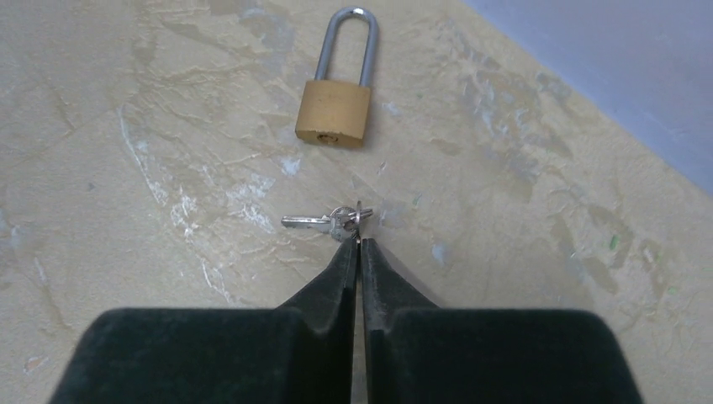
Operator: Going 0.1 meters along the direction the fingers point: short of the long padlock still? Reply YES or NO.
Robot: NO
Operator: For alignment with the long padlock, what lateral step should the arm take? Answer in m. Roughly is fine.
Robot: 0.01 meters left, more or less.
